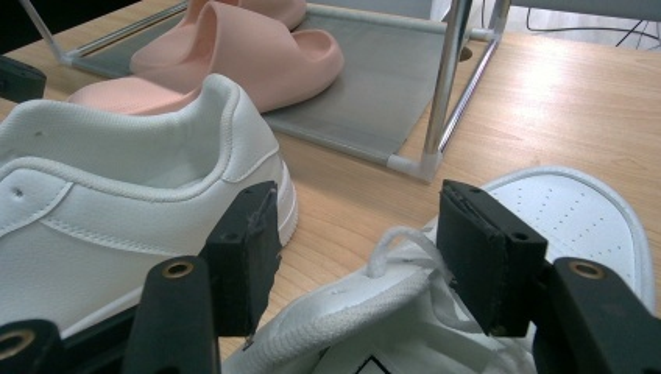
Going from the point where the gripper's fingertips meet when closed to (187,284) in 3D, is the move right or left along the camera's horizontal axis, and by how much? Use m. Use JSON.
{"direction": "left", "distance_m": 0.035}

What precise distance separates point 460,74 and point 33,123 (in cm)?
35.3

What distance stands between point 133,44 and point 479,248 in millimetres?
529

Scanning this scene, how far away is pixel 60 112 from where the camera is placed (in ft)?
0.538

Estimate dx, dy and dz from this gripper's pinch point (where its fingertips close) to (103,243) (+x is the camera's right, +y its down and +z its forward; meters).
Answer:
(-0.106, 0.018, 0.033)

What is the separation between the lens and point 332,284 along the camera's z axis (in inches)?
4.06

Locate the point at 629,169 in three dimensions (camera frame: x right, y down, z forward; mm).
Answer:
(224, -13, 252)

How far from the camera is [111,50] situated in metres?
0.450

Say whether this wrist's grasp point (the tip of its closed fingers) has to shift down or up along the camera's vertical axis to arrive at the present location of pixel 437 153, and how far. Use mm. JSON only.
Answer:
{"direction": "up", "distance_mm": 30}

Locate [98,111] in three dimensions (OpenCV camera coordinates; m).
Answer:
(-0.122, -0.040, 0.178)

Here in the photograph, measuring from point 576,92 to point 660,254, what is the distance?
0.591 ft

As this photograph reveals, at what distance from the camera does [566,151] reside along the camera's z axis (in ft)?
0.879

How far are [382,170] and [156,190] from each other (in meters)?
0.164

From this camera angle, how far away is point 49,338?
5.4 centimetres

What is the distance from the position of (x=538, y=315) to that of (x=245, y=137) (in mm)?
141

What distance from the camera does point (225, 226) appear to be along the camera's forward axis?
0.077 meters

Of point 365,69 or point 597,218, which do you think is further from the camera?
point 365,69

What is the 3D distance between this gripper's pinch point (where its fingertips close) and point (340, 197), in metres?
0.136

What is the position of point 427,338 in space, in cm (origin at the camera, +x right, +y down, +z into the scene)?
(3.3, 5.1, 11.4)

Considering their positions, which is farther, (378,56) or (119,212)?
(378,56)

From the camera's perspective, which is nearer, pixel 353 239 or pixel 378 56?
pixel 353 239

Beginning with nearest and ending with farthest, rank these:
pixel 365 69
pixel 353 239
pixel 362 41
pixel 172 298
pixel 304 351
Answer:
pixel 172 298
pixel 304 351
pixel 353 239
pixel 365 69
pixel 362 41

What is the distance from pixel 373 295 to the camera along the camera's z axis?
0.292ft

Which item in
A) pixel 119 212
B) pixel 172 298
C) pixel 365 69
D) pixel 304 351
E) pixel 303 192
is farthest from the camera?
pixel 365 69

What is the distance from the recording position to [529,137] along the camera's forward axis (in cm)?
28.2

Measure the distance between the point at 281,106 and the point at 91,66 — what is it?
0.885 feet

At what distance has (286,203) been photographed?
0.210 metres
